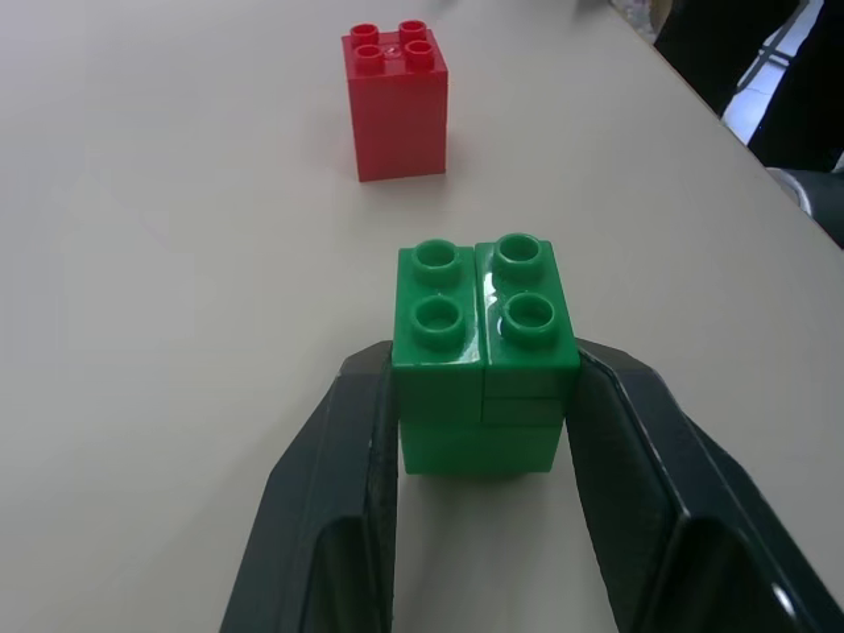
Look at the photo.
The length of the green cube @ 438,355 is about 3 cm.
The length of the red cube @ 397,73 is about 5 cm.
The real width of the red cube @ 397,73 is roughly 3 cm.
